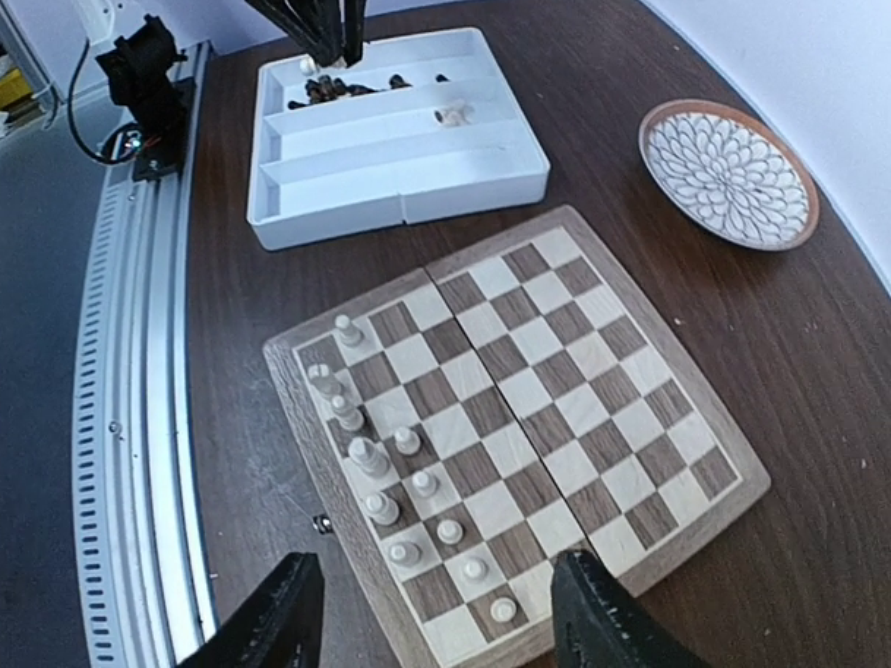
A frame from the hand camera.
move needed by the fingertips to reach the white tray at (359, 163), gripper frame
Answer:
The fingertips need to go 74 mm to the left, 32 mm up and 433 mm forward.
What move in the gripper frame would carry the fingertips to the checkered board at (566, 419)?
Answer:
The hand-frame displacement from the fingertips to the checkered board at (566, 419) is 91 mm to the right, 111 mm down and 208 mm forward.
